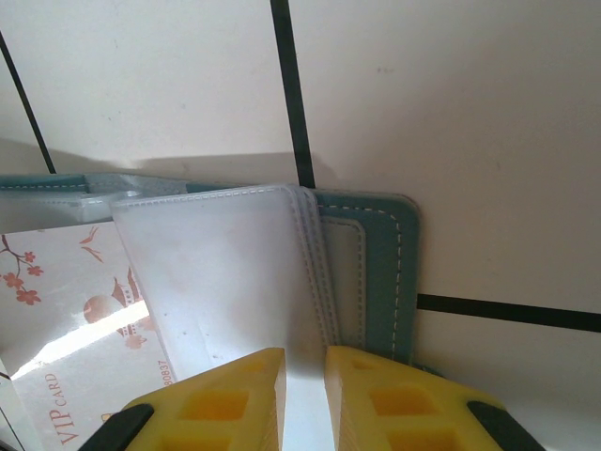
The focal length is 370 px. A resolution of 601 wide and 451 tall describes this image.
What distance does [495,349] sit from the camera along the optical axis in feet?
0.252

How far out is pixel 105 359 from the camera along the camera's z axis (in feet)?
0.395

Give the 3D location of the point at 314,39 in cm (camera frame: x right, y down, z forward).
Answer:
(0.3, -3.6, 7.0)

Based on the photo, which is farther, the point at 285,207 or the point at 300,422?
the point at 300,422

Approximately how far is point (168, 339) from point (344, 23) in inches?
3.82

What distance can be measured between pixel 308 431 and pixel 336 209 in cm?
7.0

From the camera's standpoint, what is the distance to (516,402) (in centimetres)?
7.9

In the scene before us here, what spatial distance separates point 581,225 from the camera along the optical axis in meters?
0.061

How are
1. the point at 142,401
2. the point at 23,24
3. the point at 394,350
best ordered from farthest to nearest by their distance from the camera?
1. the point at 23,24
2. the point at 394,350
3. the point at 142,401

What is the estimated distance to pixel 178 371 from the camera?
0.385 feet

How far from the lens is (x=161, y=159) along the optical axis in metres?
0.101

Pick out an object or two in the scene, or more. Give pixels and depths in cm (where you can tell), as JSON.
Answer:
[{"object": "clear sleeve", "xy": [225, 272]}, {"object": "teal cover", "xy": [385, 272], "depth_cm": 7.9}]

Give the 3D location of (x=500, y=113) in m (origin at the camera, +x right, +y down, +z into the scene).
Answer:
(0.033, -0.019, 0.061)

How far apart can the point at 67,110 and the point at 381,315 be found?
0.360 ft

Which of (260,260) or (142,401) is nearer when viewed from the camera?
(142,401)

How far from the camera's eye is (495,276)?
7.1 cm

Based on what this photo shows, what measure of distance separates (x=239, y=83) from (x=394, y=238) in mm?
47

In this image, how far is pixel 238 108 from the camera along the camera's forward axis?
0.084m
